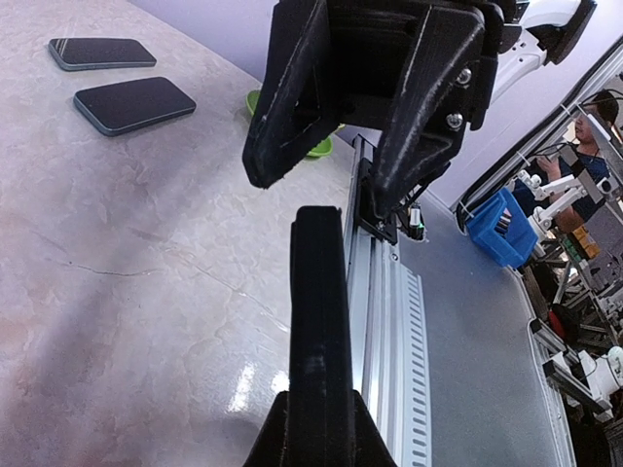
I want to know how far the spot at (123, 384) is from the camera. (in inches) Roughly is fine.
About 6 in

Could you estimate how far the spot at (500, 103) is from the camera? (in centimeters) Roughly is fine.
About 59 cm

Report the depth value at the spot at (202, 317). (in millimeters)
About 227 mm

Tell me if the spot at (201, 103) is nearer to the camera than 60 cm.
Yes

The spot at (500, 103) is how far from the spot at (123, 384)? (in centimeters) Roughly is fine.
About 74 cm

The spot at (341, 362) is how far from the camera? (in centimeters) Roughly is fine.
About 6 cm

